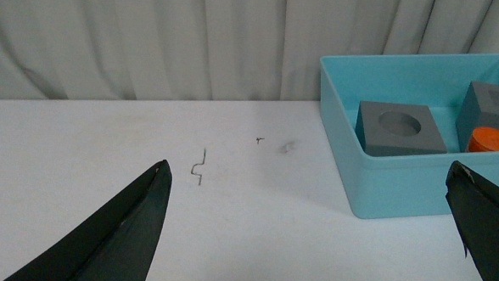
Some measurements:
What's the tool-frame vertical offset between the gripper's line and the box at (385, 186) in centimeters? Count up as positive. -19.8
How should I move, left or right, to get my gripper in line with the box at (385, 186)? right
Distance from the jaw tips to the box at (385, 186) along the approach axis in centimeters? 18.6
